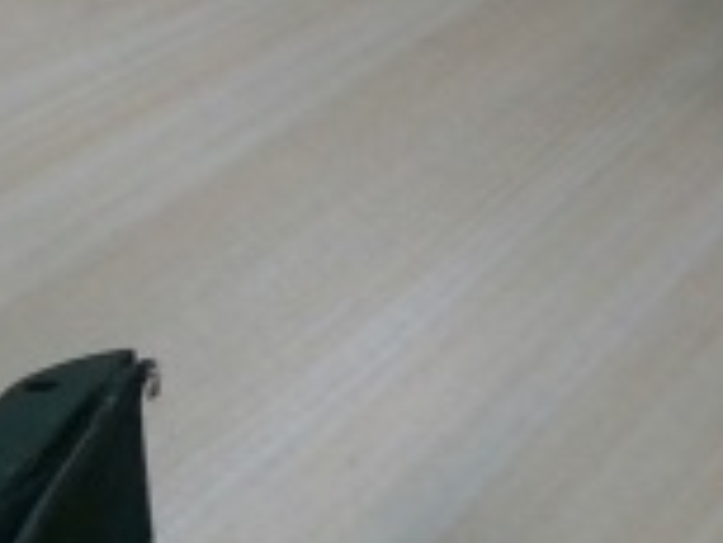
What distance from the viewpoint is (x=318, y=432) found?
0.557ft

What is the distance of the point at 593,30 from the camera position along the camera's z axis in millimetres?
250

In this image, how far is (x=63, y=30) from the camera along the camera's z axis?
0.732 ft

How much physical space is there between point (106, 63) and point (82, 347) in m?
0.07

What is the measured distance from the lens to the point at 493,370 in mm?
182

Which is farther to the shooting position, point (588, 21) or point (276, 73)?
point (588, 21)

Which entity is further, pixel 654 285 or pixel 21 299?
pixel 654 285

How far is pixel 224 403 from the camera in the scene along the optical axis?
171 mm

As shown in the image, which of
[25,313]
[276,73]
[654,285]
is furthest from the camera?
[276,73]

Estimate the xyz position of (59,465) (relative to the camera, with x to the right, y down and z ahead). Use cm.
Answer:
(-2.1, 1.4, 7.3)

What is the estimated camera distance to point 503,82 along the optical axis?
0.23 m

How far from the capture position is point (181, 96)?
215 millimetres

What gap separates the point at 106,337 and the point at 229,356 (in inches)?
0.82

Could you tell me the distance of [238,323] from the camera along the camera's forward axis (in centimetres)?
18.1

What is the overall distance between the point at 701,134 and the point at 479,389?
0.306ft

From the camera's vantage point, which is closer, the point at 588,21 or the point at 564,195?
the point at 564,195

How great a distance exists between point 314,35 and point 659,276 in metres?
0.09

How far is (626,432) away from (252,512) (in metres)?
0.07

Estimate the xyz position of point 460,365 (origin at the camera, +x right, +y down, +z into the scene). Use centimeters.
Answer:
(1.8, 1.7, 18.2)

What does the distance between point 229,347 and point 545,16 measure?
124mm

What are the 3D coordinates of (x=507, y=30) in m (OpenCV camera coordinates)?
(0.035, -0.057, 0.245)

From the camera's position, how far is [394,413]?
0.17 m

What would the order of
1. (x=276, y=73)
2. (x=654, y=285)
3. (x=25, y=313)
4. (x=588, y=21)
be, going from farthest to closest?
(x=588, y=21) → (x=276, y=73) → (x=654, y=285) → (x=25, y=313)
